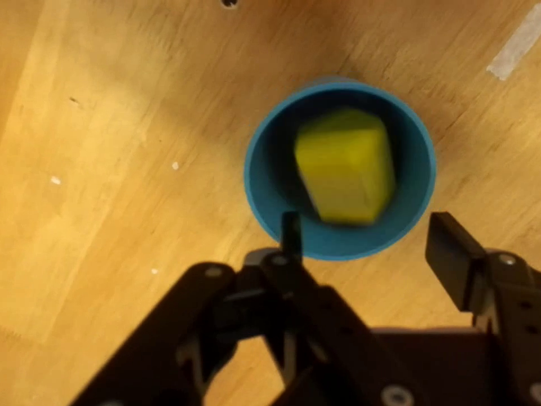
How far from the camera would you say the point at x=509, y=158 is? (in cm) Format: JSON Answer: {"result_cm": 24.7}
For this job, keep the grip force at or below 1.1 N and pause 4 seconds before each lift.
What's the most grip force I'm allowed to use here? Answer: The grip force should be no more than 1.1 N.
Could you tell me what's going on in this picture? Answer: A blue cup with a yellow block inside it sits on a wooden surface, seen from above. Black gripper fingers reach in from the bottom of the view, on either side of the cup's near edge. A pale strip is stuck to the wood near the top right.
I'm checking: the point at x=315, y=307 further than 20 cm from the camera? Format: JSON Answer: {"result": false}
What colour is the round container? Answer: Blue
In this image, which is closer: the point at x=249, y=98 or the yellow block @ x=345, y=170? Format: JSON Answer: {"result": "yellow block @ x=345, y=170"}
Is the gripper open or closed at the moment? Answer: Open
